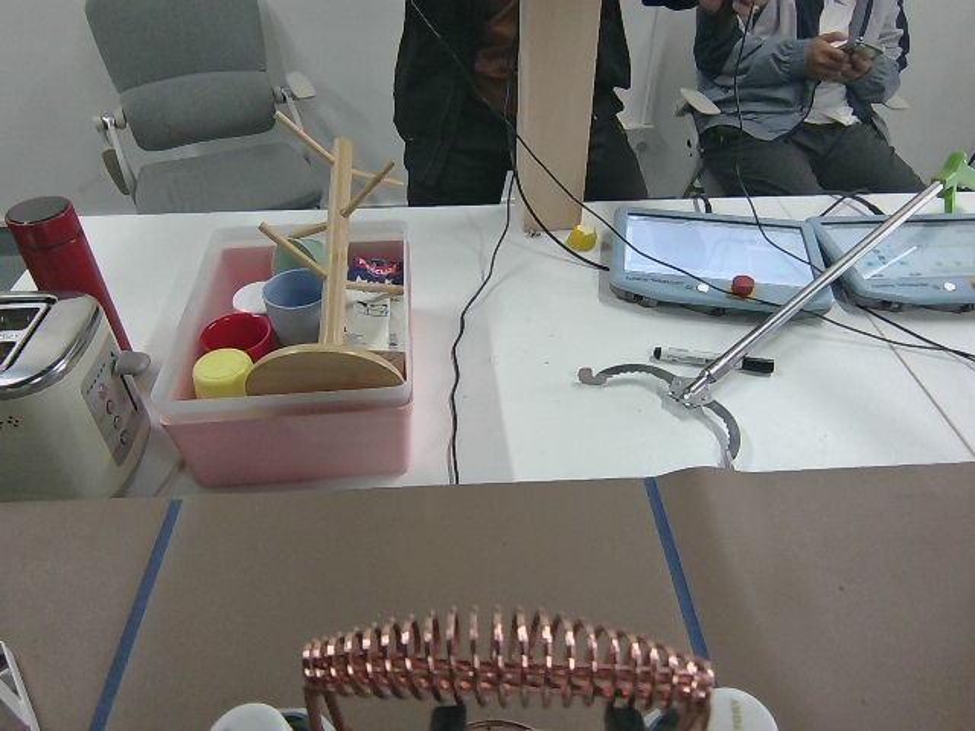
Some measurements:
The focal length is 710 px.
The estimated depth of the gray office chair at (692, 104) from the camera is 191.7 centimeters.
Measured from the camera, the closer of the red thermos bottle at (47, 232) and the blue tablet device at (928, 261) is the red thermos bottle.
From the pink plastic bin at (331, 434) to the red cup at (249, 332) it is 18.4 centimeters.
